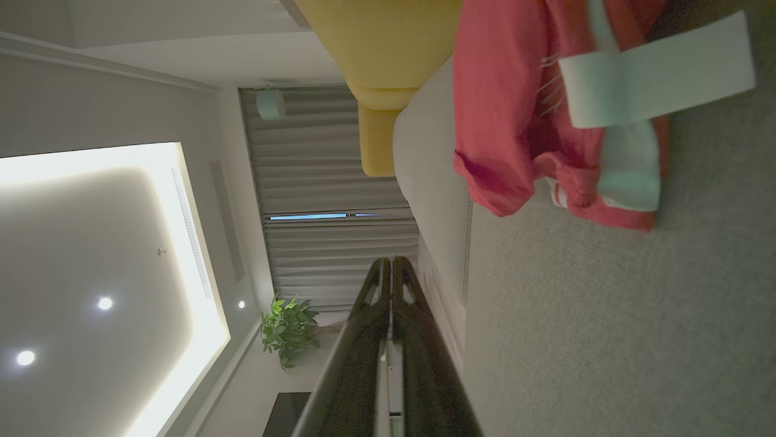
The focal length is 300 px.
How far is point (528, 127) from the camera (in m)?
0.139
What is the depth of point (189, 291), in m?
2.903
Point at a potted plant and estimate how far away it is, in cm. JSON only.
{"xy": [288, 327], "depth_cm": 337.5}
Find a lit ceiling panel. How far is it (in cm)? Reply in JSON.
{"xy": [91, 255], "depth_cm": 191.9}
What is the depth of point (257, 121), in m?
3.434
